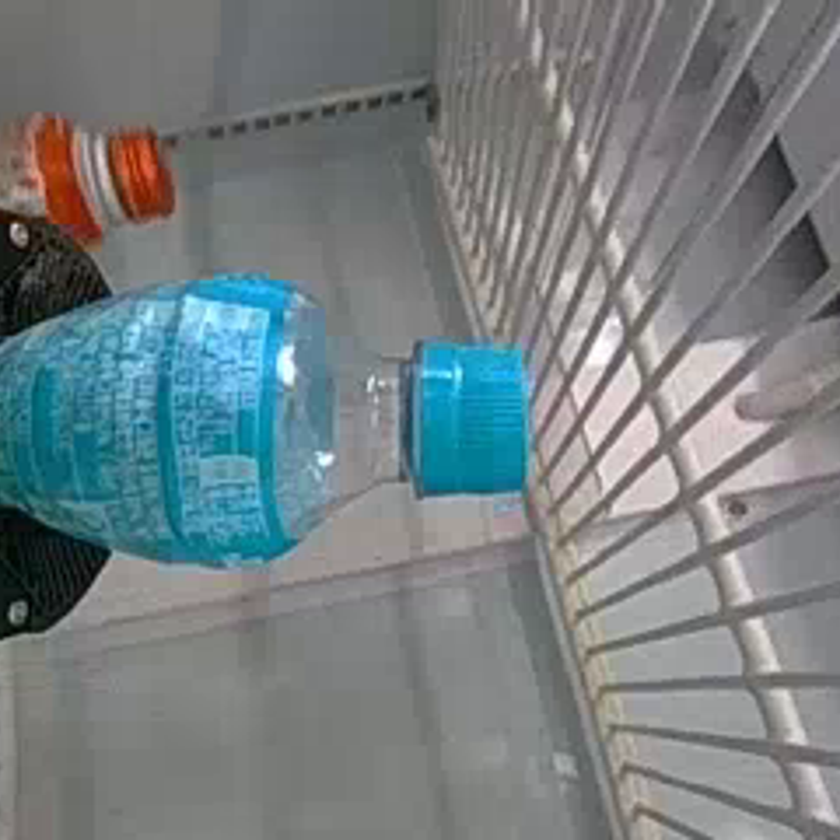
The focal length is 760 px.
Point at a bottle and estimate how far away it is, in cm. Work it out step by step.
Position in the image: (173, 421)
Endpoints: (122, 295), (122, 551)
Size in the image = 551 − 295 = 256 px
Physical size ≈ 4.7 cm
Distance from the camera = focal length × physical size ÷ size in the image = 760 × 4.7 ÷ 256 = 14.0 cm
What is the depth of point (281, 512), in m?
0.14
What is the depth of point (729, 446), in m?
0.39
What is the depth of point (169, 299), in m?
0.14
